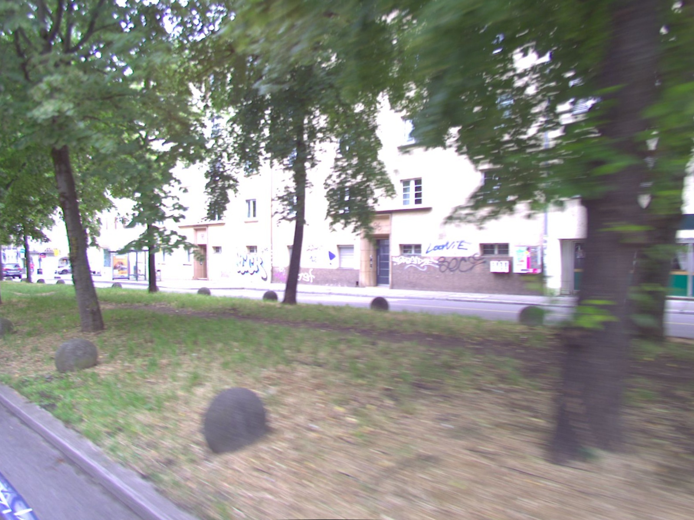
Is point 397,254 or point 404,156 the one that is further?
point 397,254

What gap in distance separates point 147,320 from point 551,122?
24.6 feet

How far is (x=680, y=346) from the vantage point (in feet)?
19.0

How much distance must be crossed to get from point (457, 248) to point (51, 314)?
15058mm

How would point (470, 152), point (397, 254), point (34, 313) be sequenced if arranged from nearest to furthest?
point (470, 152)
point (34, 313)
point (397, 254)

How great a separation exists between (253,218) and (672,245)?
79.7ft

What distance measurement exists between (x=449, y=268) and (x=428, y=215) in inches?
101

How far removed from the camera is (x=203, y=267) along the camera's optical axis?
3279 centimetres

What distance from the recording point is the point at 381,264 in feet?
74.3

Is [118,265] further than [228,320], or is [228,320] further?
[118,265]

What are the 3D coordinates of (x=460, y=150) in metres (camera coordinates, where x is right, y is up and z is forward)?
(1.34, 1.26, 5.14)

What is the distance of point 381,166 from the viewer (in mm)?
9238

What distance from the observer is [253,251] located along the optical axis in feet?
93.7

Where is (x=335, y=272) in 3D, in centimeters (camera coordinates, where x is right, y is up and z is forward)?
(-66, -66, 2360)

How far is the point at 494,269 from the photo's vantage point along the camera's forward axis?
17.9m

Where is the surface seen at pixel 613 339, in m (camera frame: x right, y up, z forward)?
(3.68, -1.08, 6.13)

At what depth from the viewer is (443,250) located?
19.6 meters

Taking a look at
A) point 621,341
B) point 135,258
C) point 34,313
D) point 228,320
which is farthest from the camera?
point 135,258

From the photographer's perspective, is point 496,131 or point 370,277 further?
point 370,277

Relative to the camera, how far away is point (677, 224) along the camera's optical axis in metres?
6.29

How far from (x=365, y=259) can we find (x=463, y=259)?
5395mm

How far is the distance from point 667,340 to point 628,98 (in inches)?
199

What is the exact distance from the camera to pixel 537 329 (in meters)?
7.30
